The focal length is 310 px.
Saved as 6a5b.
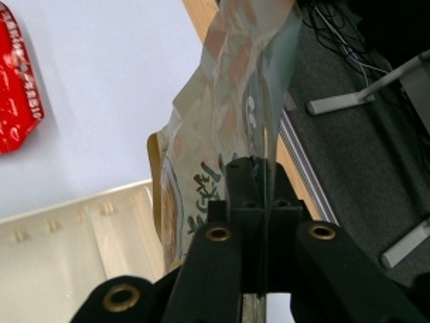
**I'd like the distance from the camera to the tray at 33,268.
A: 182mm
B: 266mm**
B

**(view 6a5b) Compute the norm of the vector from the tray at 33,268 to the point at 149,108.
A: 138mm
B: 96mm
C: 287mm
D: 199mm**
D

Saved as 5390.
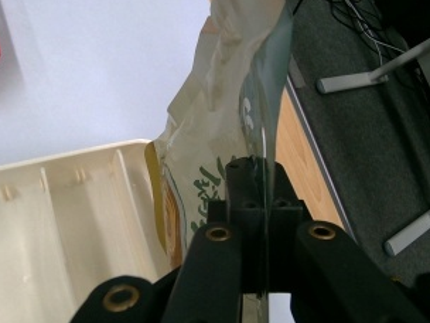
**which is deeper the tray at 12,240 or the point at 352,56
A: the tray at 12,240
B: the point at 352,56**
B

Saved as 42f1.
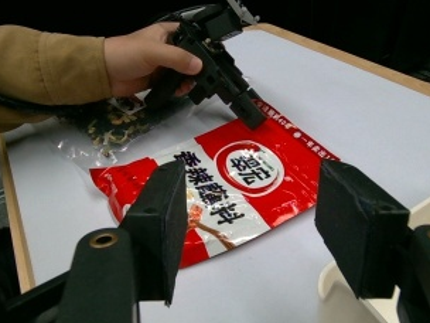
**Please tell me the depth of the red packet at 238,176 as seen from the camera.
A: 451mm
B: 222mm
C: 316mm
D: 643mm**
C

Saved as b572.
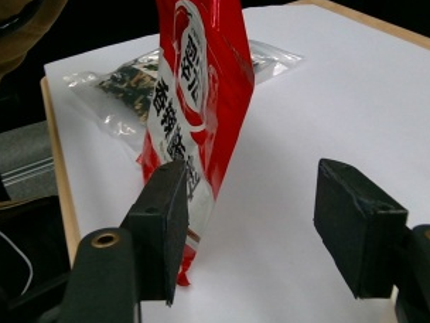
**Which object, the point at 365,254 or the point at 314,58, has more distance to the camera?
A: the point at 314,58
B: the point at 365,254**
A

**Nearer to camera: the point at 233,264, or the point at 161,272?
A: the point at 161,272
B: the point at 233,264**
A

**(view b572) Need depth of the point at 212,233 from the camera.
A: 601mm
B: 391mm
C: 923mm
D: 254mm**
D

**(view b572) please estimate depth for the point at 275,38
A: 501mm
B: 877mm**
A

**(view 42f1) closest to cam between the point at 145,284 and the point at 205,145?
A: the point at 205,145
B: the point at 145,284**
B

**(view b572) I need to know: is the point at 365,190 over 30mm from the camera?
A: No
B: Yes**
B

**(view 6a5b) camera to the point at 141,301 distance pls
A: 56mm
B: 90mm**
A

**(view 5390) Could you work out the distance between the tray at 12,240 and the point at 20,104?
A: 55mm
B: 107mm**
B

